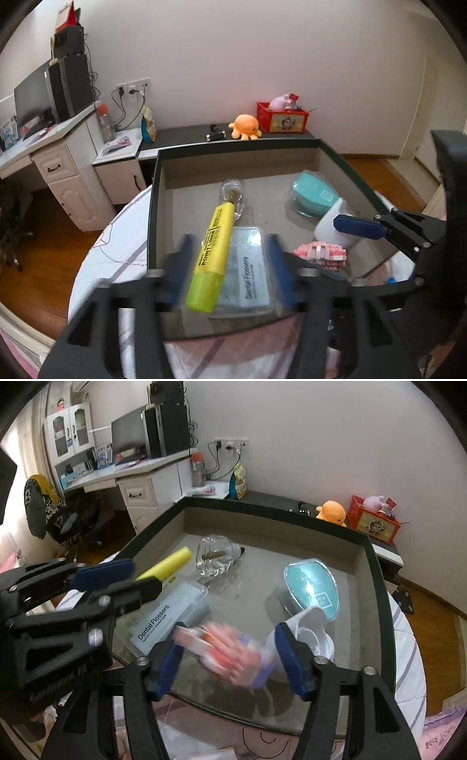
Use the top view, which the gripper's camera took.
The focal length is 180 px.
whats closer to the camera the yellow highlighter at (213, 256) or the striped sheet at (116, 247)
the yellow highlighter

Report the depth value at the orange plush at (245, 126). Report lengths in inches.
approx. 39.2 in

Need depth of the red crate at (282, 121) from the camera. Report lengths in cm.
approx. 109.9 cm

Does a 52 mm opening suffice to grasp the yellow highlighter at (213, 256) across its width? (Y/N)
Y

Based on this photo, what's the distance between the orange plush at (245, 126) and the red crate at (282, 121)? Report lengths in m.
approx. 0.292 m

